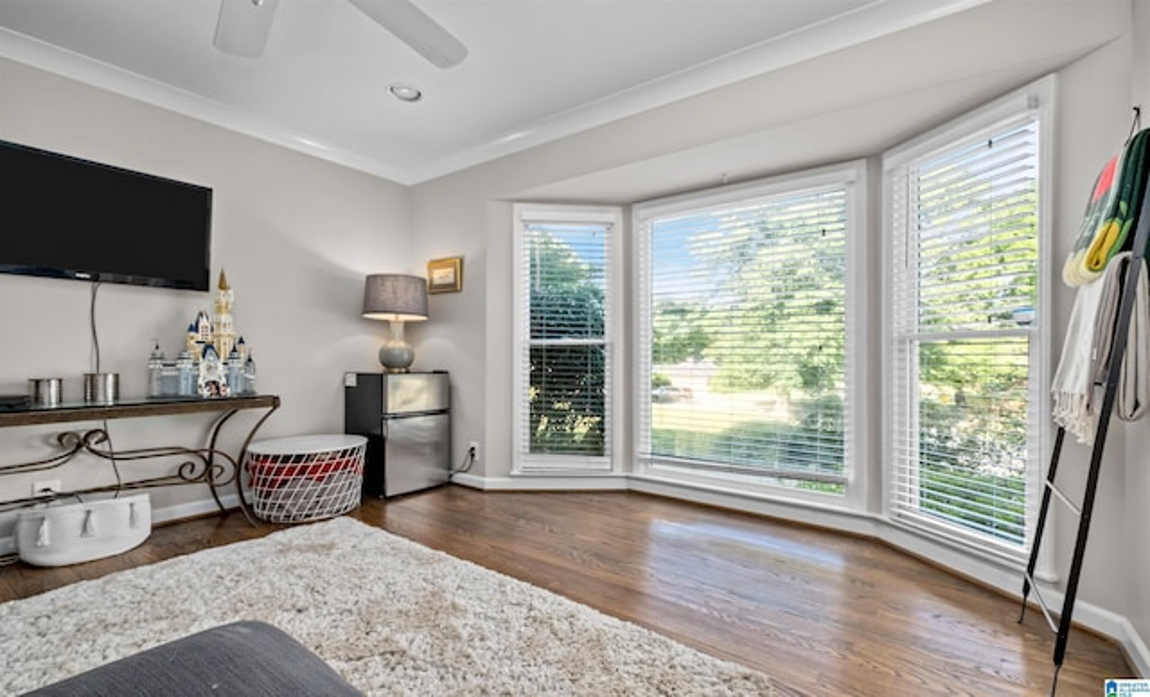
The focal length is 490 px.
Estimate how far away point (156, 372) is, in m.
2.709
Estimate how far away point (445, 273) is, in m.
3.771
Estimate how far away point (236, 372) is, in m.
2.924
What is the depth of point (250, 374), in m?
3.012
